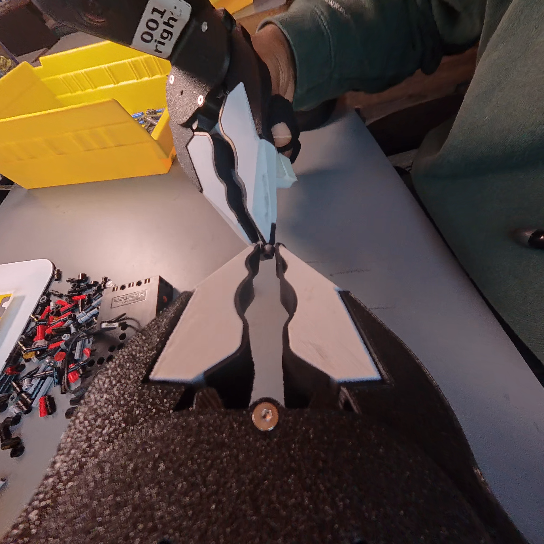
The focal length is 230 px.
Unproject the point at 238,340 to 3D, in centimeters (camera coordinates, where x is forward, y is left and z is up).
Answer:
(7.5, 1.1, -2.3)

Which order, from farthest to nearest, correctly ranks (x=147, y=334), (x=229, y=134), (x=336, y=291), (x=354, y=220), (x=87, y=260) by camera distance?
(x=87, y=260) > (x=354, y=220) > (x=229, y=134) > (x=336, y=291) > (x=147, y=334)

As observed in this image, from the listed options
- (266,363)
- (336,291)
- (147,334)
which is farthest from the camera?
(266,363)

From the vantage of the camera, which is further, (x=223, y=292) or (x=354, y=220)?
(x=354, y=220)

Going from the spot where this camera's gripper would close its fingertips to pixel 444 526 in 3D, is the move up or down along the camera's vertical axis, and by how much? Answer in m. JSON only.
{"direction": "down", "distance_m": 0.057}

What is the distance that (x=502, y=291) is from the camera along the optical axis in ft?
0.52

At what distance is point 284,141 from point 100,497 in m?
0.18

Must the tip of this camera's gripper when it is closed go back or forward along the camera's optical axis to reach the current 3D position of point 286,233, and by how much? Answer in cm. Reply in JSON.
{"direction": "forward", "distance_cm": 9.1}

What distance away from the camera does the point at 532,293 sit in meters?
0.14

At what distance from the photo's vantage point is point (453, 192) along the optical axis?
0.631ft

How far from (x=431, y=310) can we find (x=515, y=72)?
16.2 centimetres

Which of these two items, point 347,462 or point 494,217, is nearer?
point 347,462

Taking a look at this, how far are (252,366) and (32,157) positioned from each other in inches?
16.54

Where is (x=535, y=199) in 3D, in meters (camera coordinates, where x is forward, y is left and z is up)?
(0.143, -0.165, 0.046)

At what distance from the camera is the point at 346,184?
26.2 cm

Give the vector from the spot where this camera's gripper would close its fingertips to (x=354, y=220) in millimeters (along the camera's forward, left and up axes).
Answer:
(83, -85, 39)

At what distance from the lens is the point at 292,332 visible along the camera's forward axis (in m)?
0.08

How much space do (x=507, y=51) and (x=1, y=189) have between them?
660mm

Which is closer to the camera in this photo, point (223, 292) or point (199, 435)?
point (199, 435)

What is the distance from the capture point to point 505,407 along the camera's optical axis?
5.66 inches

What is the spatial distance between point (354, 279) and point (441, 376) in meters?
0.09

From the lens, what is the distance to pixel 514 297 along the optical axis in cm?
15.3

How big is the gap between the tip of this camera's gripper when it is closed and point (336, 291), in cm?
6.6

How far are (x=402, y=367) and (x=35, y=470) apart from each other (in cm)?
27.1

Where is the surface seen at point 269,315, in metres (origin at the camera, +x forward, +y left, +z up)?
(0.202, 0.002, -0.039)

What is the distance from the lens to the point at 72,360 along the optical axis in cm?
21.1

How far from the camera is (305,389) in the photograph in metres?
0.08
